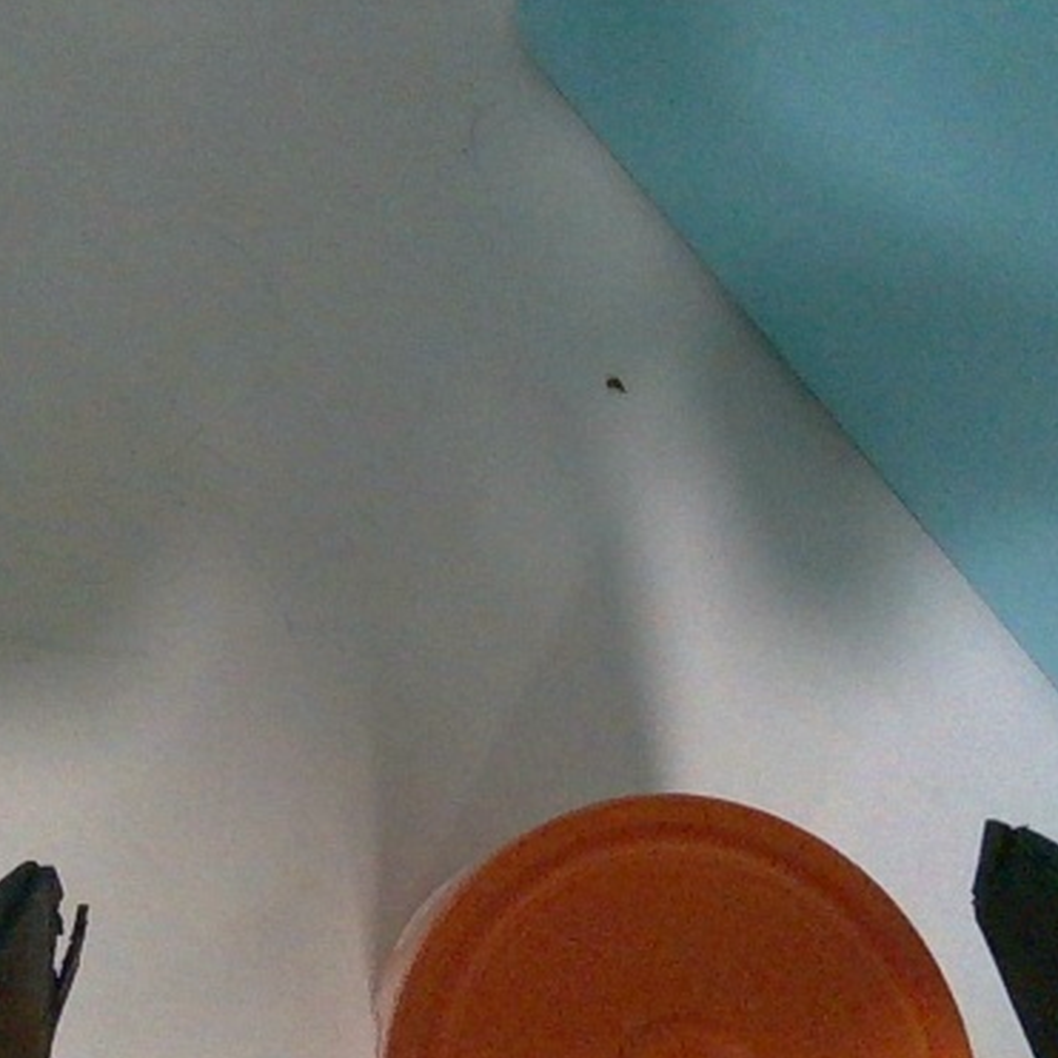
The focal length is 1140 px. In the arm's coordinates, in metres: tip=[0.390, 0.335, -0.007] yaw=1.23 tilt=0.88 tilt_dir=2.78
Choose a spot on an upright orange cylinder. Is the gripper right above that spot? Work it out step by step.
Upright orange cylinder: at (682, 1048)
Where the gripper would land: (472, 872)
Gap right in the picture: about 0.014 m
Gap up in the picture: about -0.014 m
Picture right, in the arm's axes = (cos(yaw), sin(yaw)) = (cos(1.23), sin(1.23)) = (0.334, 0.942)
Picture up, in the arm's axes = (-sin(yaw), cos(yaw)) = (-0.942, 0.334)
Move = gap right * picture right + gap up * picture up = 0.014 * (0.334, 0.942) + (-0.014) * (-0.942, 0.334) = (0.018, 0.009) m
Target = tip + move = (0.390, 0.335) + (0.018, 0.009) = (0.408, 0.344) m
Distance to move = sqrt(0.018^2 + 0.009^2) = 0.02012 m
Lined up (within 0.02 m)? 0.02012 >= 0.02, so no
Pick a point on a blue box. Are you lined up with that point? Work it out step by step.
Blue box: at (899, 206)
Where the gripper would land: (472, 872)
Gap right in the picture: about 0.055 m
Gap up in the picture: about 0.082 m
Picture right, in the arm's axes = (cos(yaw), sin(yaw)) = (cos(1.23), sin(1.23)) = (0.334, 0.942)
Picture up, in the arm's axes = (-sin(yaw), cos(yaw)) = (-0.942, 0.334)
Move = gap right * picture right + gap up * picture up = 0.055 * (0.334, 0.942) + 0.082 * (-0.942, 0.334) = (-0.059, 0.079) m
Target = tip + move = (0.390, 0.335) + (-0.059, 0.079) = (0.331, 0.414) m
Distance to move = sqrt((-0.059)^2 + 0.079^2) = 0.099 m
Lined up (within 0.02 m)? 0.099 >= 0.02, so no
